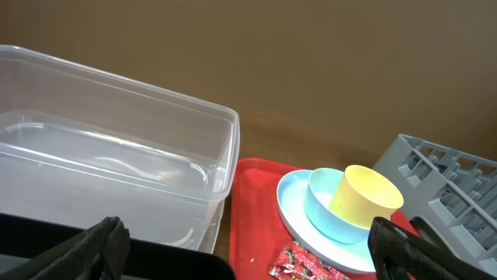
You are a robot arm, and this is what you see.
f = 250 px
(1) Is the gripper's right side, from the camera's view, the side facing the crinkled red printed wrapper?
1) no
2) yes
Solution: 2
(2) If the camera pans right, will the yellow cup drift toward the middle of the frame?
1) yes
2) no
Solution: 1
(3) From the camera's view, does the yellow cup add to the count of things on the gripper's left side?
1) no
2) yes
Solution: 1
